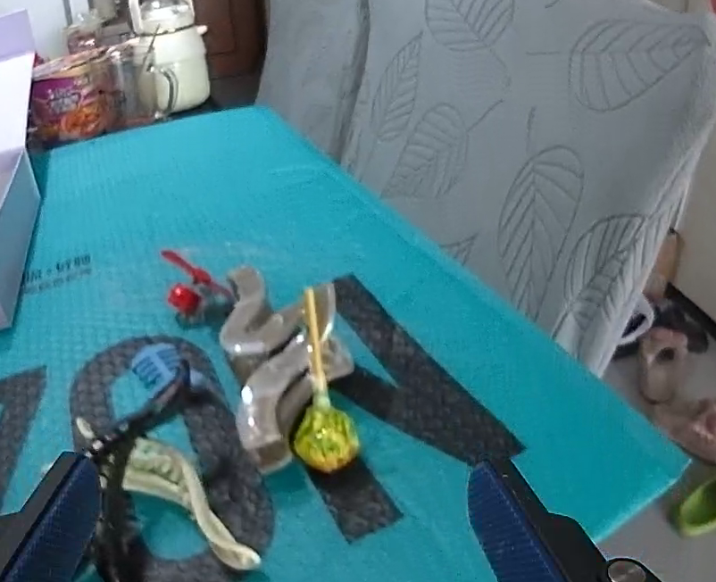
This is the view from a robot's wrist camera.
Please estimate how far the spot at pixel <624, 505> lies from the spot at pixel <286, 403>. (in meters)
Around 0.153 m, point to point.

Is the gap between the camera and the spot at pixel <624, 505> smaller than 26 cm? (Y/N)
Y

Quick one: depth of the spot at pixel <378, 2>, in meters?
Depth: 0.584 m.

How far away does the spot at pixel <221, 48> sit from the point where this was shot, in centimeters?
Around 379.3 cm.

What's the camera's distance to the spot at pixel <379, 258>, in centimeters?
It's roughly 36.4 cm from the lens.

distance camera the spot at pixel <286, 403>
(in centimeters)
Estimated at 23.5 cm.

